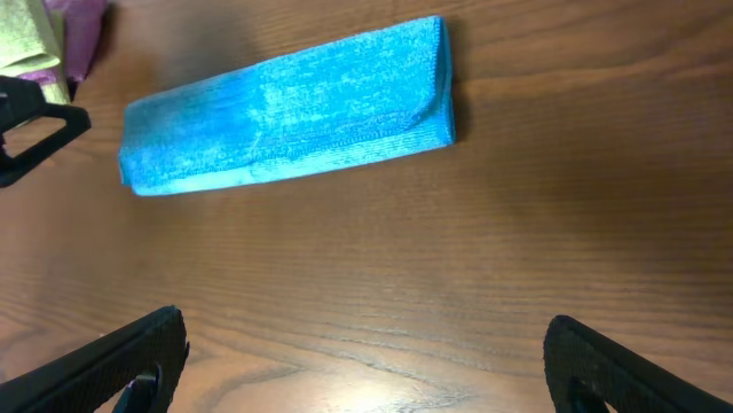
- lens-to-pixel x=197, y=320 distance: 29.6 centimeters
- depth of pixel x=661, y=215: 19.3 centimeters
- measured distance pixel x=661, y=215 to pixel x=197, y=320: 31.9 centimeters
- Euclidean pixel x=320, y=154–pixel x=670, y=239: 20.9 centimeters
